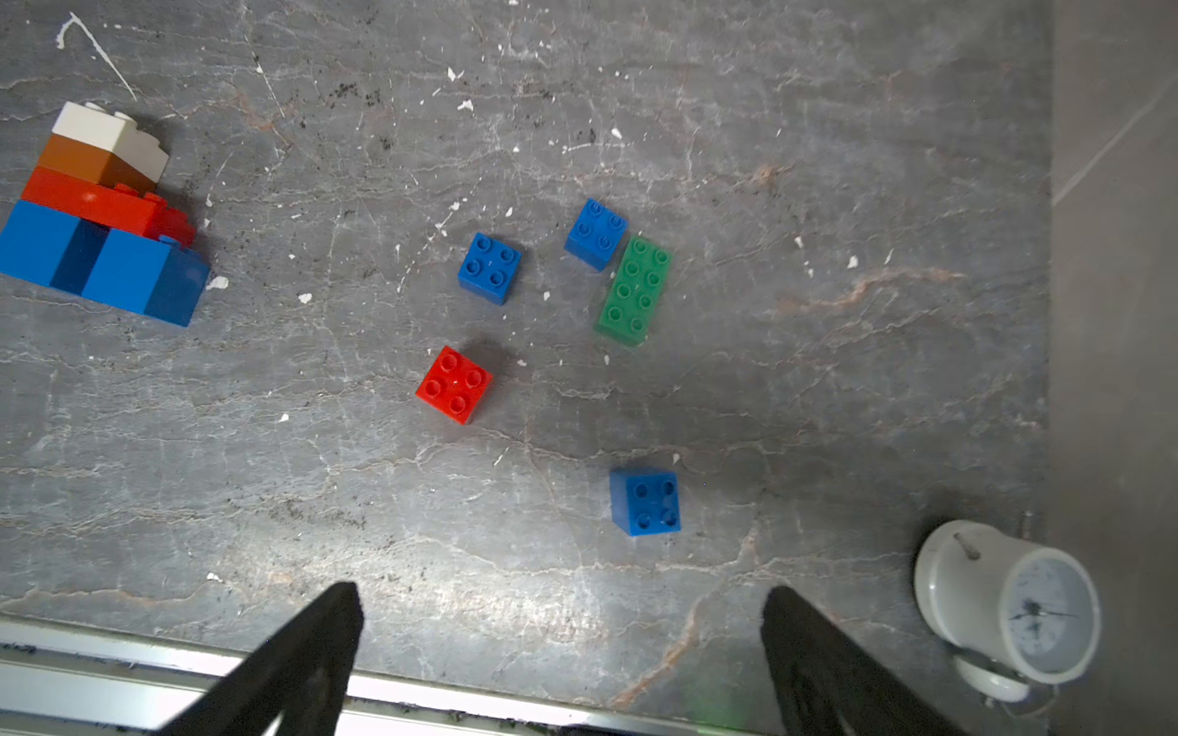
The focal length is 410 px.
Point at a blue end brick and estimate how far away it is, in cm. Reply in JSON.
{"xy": [492, 259], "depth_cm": 26.7}
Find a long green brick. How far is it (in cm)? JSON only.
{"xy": [640, 279], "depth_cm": 28.1}
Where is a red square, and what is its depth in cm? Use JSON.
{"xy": [456, 381], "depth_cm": 23.7}
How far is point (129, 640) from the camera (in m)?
0.230
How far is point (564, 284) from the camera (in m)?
0.292
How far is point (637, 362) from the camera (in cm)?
29.2
